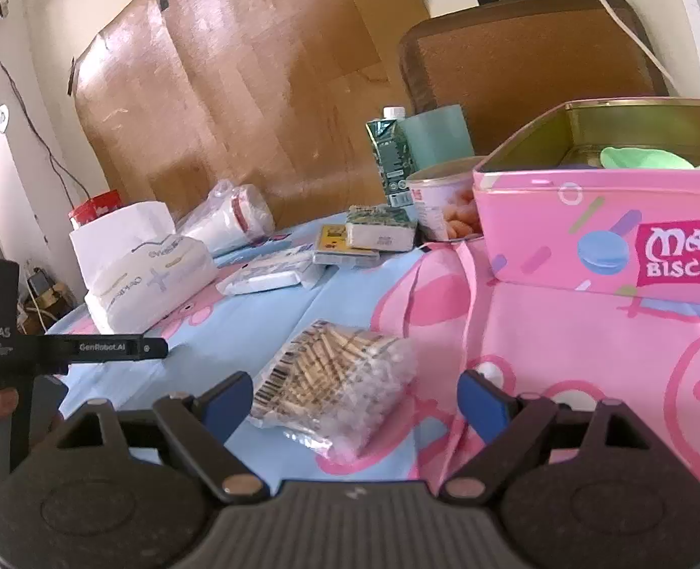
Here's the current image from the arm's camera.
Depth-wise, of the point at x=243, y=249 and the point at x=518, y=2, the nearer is the point at x=518, y=2.
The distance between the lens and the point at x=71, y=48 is 57 cm.
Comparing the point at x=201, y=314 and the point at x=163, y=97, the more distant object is the point at x=163, y=97.
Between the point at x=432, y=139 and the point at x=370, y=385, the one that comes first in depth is the point at x=370, y=385.
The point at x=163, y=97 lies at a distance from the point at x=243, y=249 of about 37 cm.
